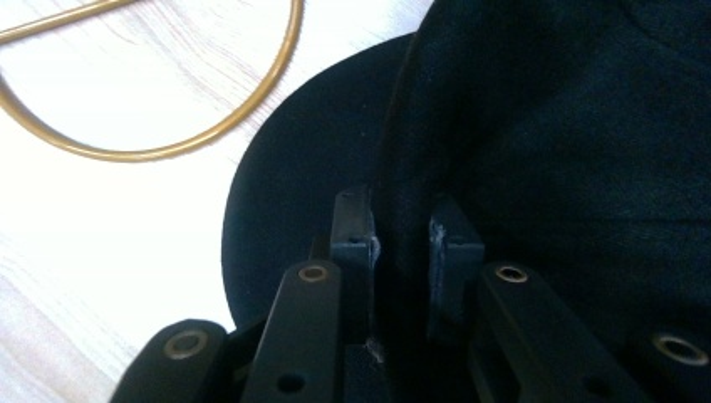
The spot at (311, 219) is less than 0.07 m from camera, true?
(1) Yes
(2) No
Answer: 2
Let me know the depth of the spot at (188, 353).
(1) 0.093 m
(2) 0.056 m
(3) 0.034 m
(4) 0.021 m
Answer: 2
How far away from the viewer does the spot at (431, 193) sit?
(1) 0.105 m
(2) 0.189 m
Answer: 1
Which lies at the greater depth: the spot at (542, 239) or the spot at (450, 212)?
(1) the spot at (450, 212)
(2) the spot at (542, 239)
Answer: 2
What depth does the camera see the spot at (47, 42) at?
(1) 0.173 m
(2) 0.278 m
Answer: 1
Given 0.09 m, is the spot at (25, 350) nearer the camera than that?
(1) No
(2) Yes
Answer: 1
